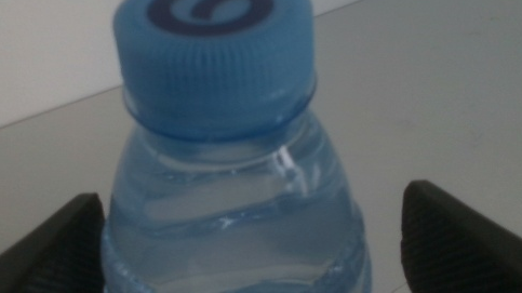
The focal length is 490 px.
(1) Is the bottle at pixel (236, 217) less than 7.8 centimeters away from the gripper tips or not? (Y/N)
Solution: N
